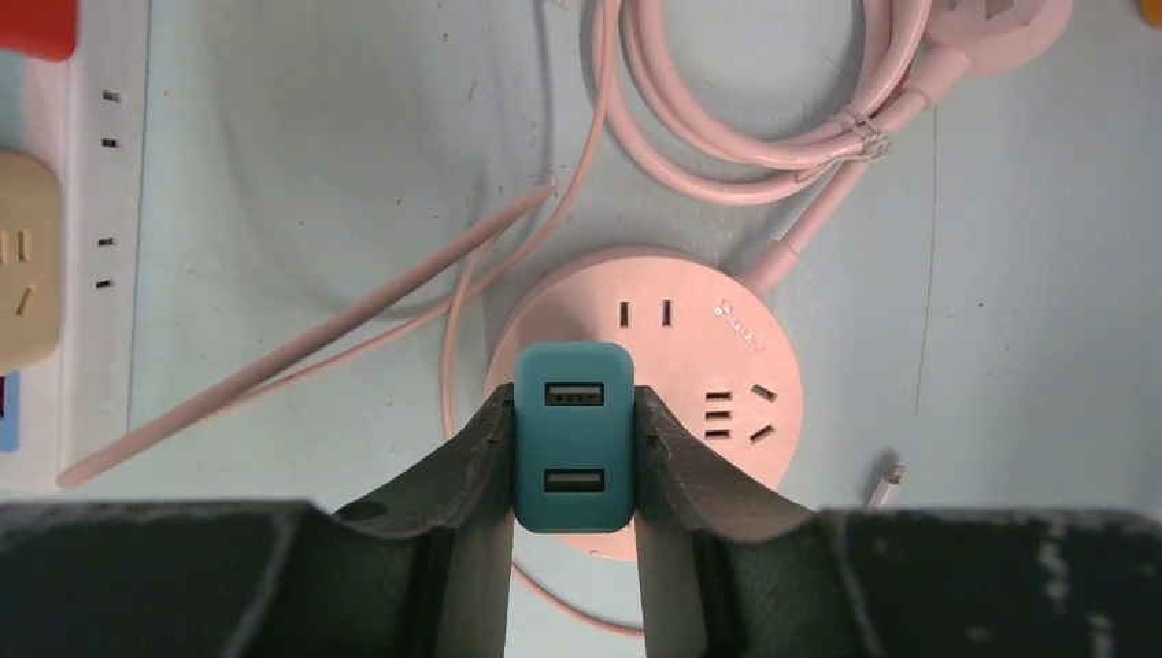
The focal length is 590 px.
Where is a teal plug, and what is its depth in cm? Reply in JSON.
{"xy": [574, 376], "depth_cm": 12.2}
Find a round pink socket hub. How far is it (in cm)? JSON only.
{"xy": [639, 298], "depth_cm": 17.3}
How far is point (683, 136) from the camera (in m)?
0.187
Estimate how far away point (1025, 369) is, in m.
0.215
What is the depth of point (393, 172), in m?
0.190
